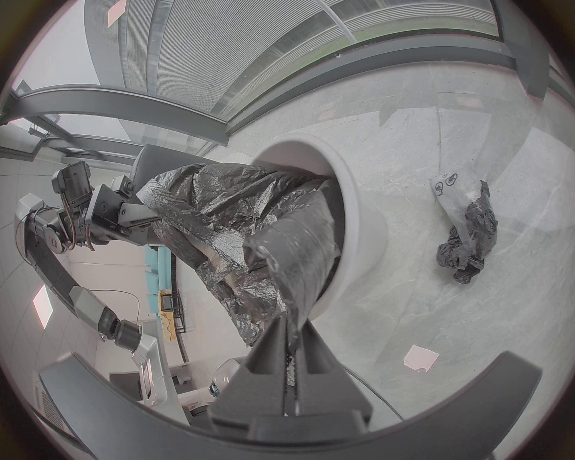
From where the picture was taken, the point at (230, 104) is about 72 centimetres away.
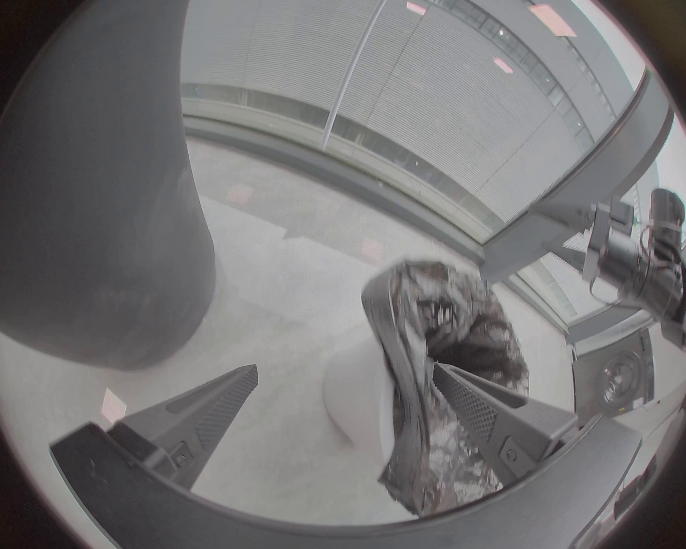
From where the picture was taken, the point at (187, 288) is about 18 centimetres away.
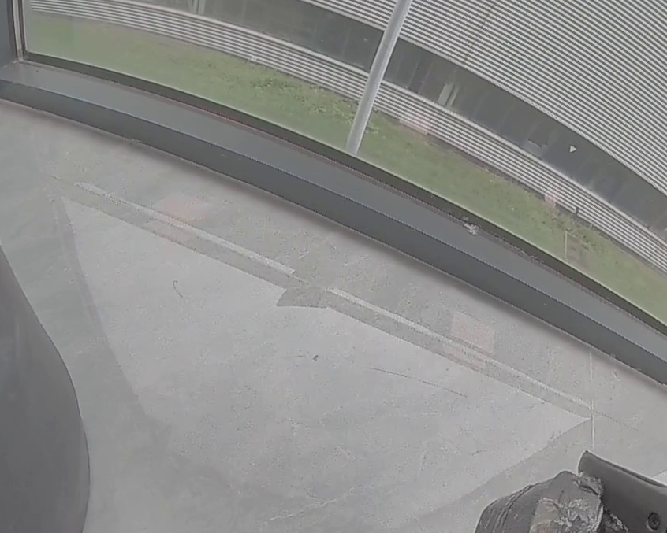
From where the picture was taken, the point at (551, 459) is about 39 centimetres away.
